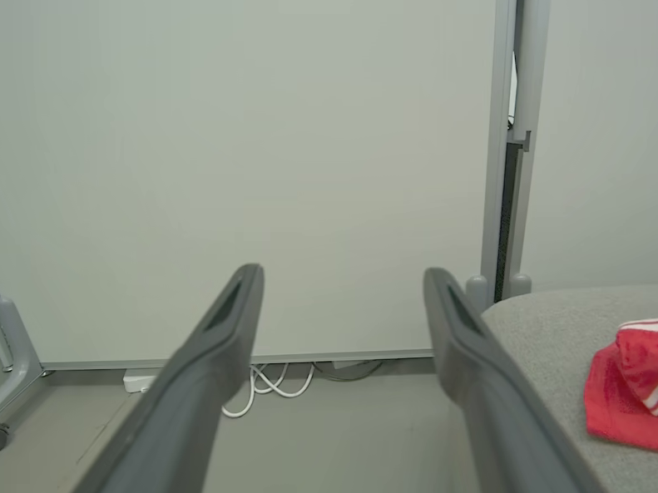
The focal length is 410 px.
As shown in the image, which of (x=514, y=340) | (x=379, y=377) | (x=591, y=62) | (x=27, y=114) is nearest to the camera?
(x=514, y=340)

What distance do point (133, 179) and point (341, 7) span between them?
0.448m

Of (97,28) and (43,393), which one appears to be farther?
(43,393)

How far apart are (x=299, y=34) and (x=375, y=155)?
216 mm

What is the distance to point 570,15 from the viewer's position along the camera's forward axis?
1.888ft

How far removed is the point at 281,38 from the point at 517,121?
39.3 cm

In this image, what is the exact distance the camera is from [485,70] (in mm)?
618

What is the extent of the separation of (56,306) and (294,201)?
1.804 ft

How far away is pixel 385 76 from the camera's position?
632 millimetres

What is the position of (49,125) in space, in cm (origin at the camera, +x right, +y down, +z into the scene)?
(-47.2, -20.4, 70.1)

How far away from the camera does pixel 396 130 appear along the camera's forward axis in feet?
2.172

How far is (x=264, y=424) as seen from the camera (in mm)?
777

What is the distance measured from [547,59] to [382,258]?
41.2 cm

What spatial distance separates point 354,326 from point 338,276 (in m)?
0.116

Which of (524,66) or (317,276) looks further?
(317,276)

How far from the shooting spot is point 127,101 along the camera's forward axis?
0.677m

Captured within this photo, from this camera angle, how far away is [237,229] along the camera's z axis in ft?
2.454

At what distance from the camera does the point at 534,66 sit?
0.609 meters

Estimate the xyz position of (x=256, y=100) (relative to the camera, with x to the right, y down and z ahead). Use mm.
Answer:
(-116, -234, 661)

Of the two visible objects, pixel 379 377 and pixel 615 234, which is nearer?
pixel 615 234

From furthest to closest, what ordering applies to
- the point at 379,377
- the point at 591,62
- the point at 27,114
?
1. the point at 379,377
2. the point at 27,114
3. the point at 591,62

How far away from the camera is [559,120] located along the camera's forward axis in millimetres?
633

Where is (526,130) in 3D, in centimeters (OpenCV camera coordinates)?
(32.0, -18.7, 64.6)
